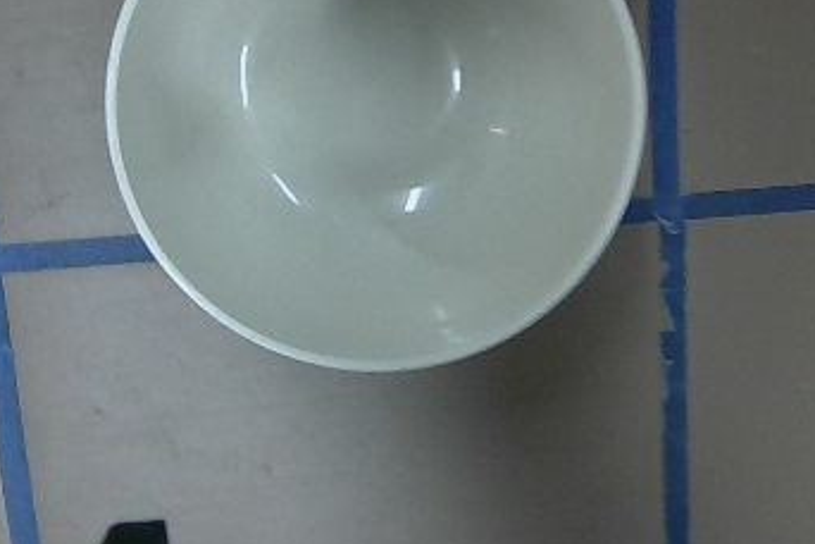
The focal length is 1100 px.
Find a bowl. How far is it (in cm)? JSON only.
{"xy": [380, 103], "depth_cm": 30.4}
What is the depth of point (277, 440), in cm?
31.8
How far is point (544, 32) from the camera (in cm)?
29.9
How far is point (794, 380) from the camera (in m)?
0.331
